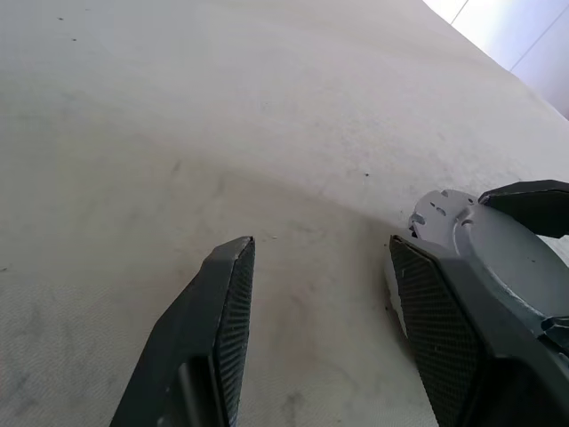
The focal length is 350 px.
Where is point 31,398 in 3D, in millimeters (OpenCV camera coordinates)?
(-61, 44, 82)

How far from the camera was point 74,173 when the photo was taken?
126mm

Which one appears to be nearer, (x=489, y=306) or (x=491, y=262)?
(x=489, y=306)

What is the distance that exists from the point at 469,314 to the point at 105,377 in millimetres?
88

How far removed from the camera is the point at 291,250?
142 millimetres

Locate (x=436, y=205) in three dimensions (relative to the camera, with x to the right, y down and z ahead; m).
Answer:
(0.068, -0.005, 0.155)

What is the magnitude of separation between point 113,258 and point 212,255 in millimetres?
42

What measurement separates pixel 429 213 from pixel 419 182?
7.1 centimetres

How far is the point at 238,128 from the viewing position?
18.0 centimetres

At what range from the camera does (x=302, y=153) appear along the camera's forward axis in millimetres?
188

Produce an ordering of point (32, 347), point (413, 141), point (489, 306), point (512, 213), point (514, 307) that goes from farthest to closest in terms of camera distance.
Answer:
1. point (413, 141)
2. point (512, 213)
3. point (514, 307)
4. point (32, 347)
5. point (489, 306)

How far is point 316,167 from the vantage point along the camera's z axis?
0.605ft

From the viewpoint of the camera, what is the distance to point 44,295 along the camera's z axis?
9.8 centimetres

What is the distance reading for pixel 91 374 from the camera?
3.52 inches

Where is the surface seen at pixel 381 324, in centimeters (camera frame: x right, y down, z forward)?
(3.7, 4.1, 13.2)

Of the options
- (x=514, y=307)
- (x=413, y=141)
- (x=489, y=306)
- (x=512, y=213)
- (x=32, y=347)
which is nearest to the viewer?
(x=489, y=306)

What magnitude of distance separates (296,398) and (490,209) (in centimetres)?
12.3

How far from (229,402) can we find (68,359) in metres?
0.050

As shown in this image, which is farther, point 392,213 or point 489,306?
point 392,213

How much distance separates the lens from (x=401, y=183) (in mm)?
205

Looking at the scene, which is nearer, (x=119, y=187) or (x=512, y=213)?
(x=119, y=187)

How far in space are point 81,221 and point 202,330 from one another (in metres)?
0.077

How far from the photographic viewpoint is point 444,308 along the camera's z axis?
71 millimetres
